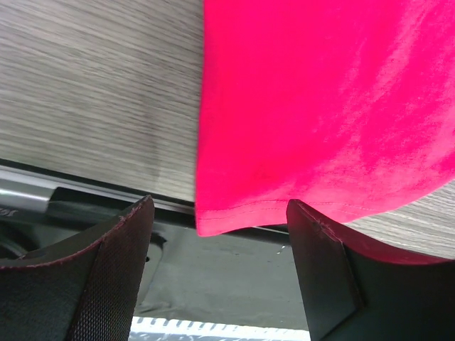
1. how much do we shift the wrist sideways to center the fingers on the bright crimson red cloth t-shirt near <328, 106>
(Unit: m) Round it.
0.06 right
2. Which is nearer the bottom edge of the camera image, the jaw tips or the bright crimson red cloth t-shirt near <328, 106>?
the jaw tips
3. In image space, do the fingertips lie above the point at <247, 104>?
no
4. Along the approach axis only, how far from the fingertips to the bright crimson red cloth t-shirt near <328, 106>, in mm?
36
